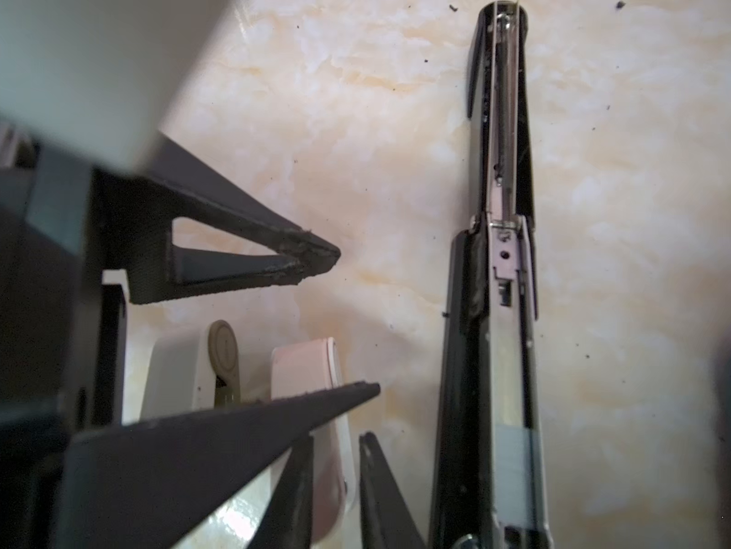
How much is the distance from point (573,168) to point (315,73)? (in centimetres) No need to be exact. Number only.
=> 17
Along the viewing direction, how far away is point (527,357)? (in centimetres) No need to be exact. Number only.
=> 12
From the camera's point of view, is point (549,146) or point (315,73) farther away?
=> point (315,73)
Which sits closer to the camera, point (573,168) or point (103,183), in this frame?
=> point (103,183)
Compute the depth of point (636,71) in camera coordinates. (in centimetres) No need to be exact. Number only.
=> 20
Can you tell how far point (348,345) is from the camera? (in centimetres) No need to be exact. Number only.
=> 15
